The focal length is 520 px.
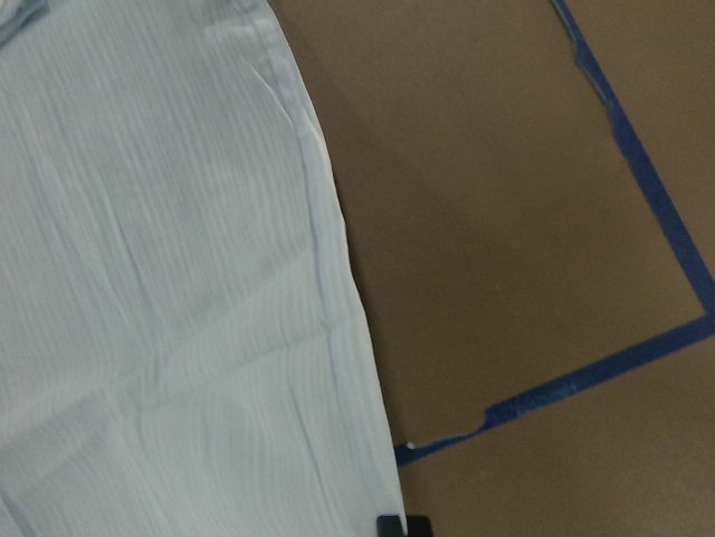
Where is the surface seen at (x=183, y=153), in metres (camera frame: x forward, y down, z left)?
(0.288, -0.063, 0.098)

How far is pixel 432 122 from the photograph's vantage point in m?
0.269

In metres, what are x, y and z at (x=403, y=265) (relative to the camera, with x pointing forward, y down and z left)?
(0.267, -0.001, -0.023)

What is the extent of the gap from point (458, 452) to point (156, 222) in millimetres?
203

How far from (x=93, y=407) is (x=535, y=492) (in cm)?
24.0

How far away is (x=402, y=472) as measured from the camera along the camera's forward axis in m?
0.262

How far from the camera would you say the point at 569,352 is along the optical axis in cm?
25.1

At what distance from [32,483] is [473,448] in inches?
9.73

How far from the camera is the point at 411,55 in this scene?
10.74 inches

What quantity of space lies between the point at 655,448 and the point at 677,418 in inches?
0.67

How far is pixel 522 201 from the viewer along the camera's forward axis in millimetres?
259

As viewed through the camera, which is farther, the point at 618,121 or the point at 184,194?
the point at 184,194

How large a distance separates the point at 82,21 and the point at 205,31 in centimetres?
8.0

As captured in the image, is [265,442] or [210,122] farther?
[210,122]

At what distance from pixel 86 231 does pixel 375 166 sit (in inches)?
6.65

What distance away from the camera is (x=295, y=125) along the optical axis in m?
0.278

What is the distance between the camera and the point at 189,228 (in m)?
0.285

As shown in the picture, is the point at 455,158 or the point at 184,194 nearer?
the point at 455,158

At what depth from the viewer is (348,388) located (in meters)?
0.248

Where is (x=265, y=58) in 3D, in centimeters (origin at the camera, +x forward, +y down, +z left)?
(28.5, -11.5, 5.2)

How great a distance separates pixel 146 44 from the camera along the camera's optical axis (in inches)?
11.72
